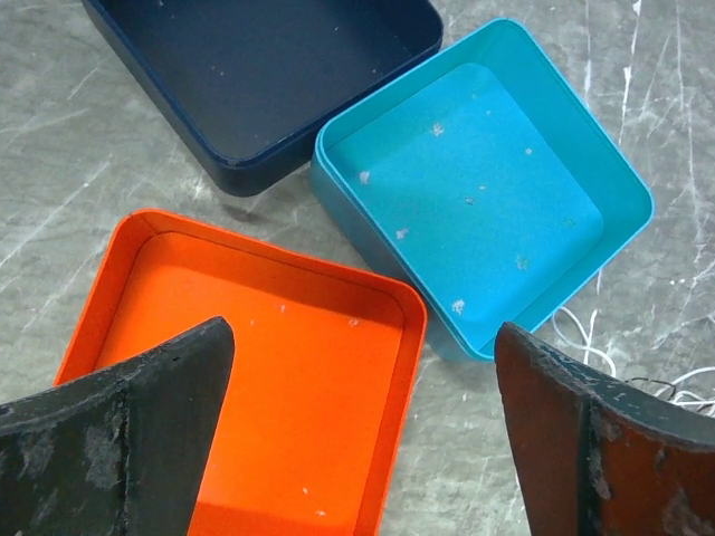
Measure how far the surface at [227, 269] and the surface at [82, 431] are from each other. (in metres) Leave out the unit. 0.254
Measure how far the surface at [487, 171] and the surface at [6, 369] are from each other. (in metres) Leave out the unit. 0.350
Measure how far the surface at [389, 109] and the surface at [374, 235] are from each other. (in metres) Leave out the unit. 0.120
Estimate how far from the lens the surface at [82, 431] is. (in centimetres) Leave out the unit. 7.7
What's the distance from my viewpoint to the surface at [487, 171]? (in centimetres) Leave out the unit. 37.4
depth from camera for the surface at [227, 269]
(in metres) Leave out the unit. 0.326
